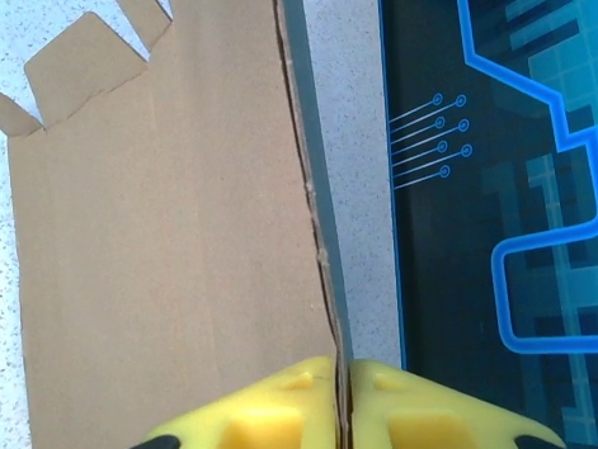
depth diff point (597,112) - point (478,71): -5 inches
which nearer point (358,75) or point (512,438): Point (512,438)
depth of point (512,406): 22 inches
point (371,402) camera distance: 3 inches
